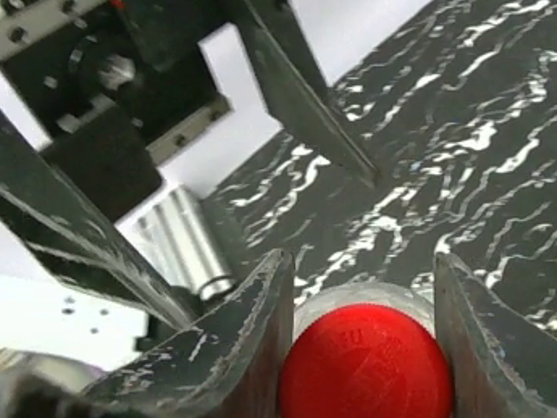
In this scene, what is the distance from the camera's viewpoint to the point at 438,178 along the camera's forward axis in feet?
2.225

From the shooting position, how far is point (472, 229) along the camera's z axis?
623 millimetres

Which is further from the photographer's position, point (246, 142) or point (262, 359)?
point (246, 142)

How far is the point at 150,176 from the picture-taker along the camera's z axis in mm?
287

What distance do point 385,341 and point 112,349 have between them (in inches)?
19.65

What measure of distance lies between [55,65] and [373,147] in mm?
543

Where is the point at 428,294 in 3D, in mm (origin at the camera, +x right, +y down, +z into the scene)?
(148, 85, 615)

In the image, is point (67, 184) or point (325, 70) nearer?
point (67, 184)

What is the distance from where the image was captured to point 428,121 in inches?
28.52

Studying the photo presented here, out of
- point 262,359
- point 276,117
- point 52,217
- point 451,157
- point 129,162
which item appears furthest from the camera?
point 451,157

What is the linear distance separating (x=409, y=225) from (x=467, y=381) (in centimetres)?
58.7

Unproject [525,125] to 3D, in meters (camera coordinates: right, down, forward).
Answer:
(0.264, -0.090, 0.645)

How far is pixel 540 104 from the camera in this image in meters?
0.648

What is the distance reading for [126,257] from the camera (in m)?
0.230

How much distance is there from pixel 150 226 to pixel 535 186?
495mm

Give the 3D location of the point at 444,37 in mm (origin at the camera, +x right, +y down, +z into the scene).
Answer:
(210, -218, 776)

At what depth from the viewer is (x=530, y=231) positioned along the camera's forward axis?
1.919 ft

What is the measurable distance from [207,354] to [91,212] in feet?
0.497

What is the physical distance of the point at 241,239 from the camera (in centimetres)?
80.6

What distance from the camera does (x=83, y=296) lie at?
57.9 centimetres

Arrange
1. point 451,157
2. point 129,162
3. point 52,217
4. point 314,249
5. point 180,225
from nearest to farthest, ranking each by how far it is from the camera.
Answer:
1. point 52,217
2. point 129,162
3. point 451,157
4. point 314,249
5. point 180,225

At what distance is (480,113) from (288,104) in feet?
1.538

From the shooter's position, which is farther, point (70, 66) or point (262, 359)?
point (70, 66)
